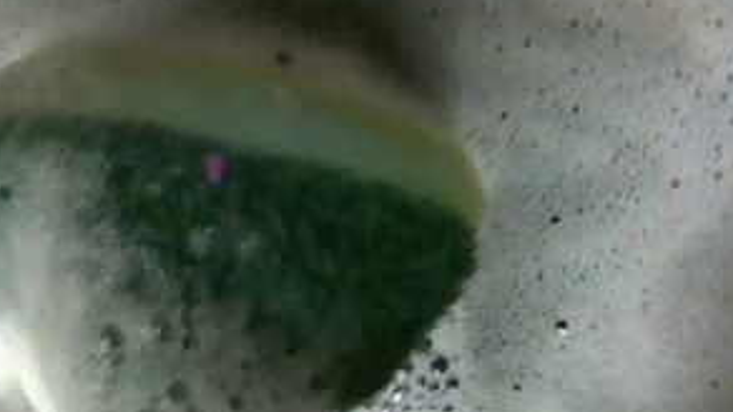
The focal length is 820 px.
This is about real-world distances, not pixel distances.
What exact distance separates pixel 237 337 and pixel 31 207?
0.078ft

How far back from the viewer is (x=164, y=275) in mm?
75

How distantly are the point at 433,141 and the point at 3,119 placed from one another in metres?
0.047

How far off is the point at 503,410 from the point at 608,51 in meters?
0.046

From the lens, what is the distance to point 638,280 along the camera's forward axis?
0.106m

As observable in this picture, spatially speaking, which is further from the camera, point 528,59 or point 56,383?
point 528,59

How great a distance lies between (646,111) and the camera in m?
0.101

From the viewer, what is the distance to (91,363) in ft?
0.251

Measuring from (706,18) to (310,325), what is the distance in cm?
5.7

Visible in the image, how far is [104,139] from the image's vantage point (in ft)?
0.246

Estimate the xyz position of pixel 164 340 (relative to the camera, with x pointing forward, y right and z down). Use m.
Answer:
(0.076, -0.019, 0.013)

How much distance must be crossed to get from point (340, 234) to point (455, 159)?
2.3 centimetres

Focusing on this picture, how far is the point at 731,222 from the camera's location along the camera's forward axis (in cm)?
10.5

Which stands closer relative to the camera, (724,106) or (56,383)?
(56,383)

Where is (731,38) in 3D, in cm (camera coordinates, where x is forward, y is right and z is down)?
(9.9, 4.0, -1.9)

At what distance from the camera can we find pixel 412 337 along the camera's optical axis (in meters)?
0.087

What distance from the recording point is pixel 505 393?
0.360ft

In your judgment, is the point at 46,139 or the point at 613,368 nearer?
the point at 46,139

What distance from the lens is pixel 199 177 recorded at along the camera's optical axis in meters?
0.075

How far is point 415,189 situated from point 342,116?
0.010m

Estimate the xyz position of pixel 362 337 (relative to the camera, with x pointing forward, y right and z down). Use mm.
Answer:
(82, -1, 13)
